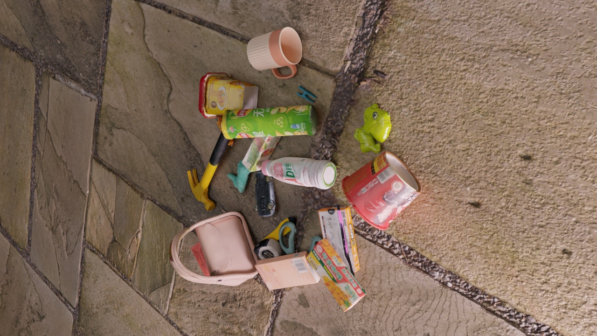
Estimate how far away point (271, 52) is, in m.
0.970
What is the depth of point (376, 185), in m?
0.814
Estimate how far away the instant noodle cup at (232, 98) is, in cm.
109.5
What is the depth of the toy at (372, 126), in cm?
91.3
